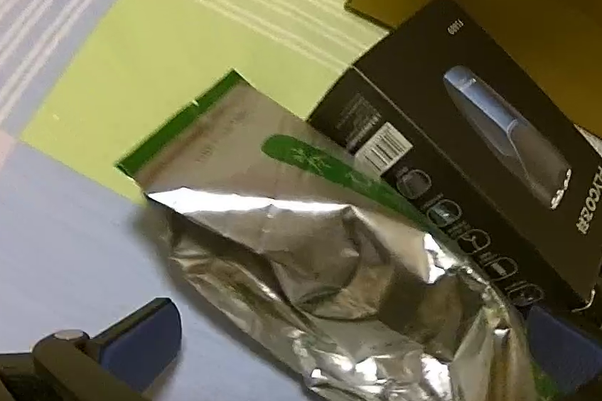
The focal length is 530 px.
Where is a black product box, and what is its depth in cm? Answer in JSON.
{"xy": [435, 111], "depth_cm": 19.2}
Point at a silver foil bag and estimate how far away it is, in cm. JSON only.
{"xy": [301, 246], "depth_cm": 15.0}
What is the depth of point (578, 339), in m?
0.11
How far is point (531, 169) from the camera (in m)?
0.20
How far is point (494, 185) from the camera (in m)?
0.19
